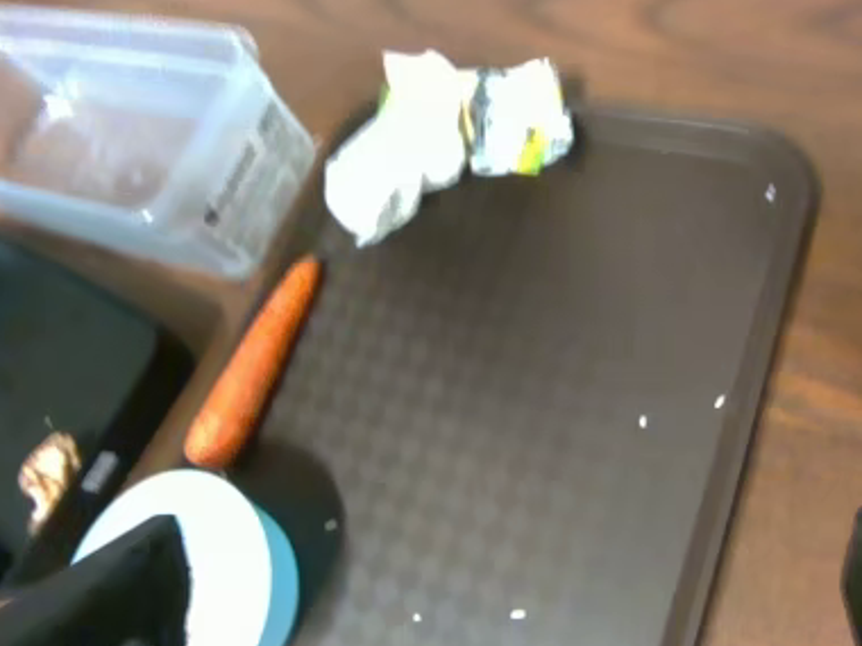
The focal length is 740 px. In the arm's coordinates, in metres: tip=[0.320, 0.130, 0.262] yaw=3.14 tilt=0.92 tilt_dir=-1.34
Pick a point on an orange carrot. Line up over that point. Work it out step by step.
Orange carrot: pixel (230, 411)
Going straight down, the gripper lands at: (701, 641)
Gap right in the picture: about -0.245 m
Gap up in the picture: about 0.117 m
Picture right, in the arm's axes = (cos(yaw), sin(yaw)) = (cos(3.14), sin(3.14)) = (-1.000, 0.002)
Picture up, in the arm's axes = (-sin(yaw), cos(yaw)) = (-0.002, -1.000)
Move = gap right * picture right + gap up * picture up = -0.245 * (-1.000, 0.002) + 0.117 * (-0.002, -1.000) = (0.245, -0.117) m
Target = tip + move = (0.320, 0.130) + (0.245, -0.117) = (0.565, 0.013) m
Distance to move = sqrt(0.245^2 + (-0.117)^2) = 0.272 m
Lined up before moving (within 0.02 m)? 0.272 >= 0.02, so no
